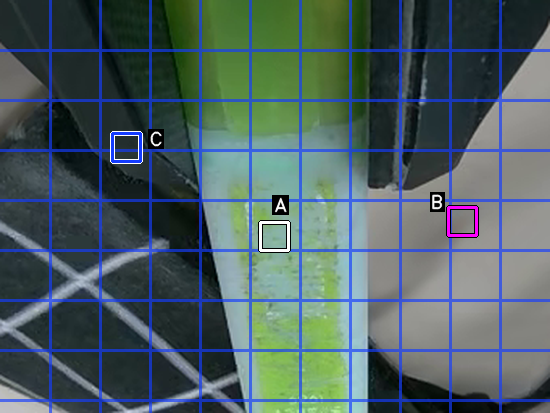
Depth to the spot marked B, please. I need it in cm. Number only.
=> 20.3
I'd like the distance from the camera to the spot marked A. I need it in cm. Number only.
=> 9.5
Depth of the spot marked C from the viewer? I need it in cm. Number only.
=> 7.9
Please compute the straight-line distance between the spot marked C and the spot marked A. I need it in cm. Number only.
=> 2.6
